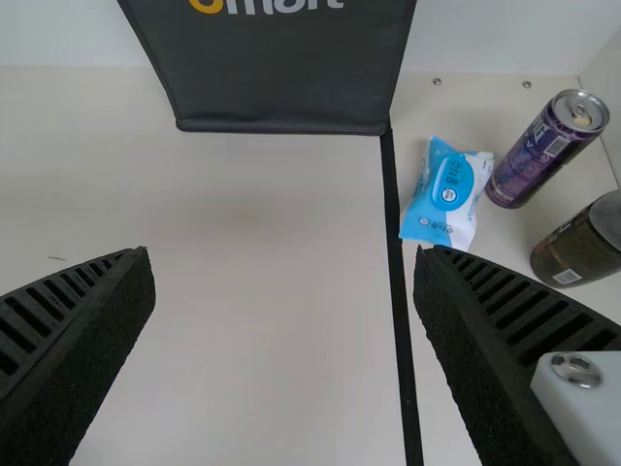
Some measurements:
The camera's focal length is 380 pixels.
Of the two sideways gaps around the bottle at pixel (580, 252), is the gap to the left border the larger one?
yes
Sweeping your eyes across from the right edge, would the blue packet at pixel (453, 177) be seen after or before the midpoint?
before
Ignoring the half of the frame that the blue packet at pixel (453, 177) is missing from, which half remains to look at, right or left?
right
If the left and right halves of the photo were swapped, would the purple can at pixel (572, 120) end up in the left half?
yes
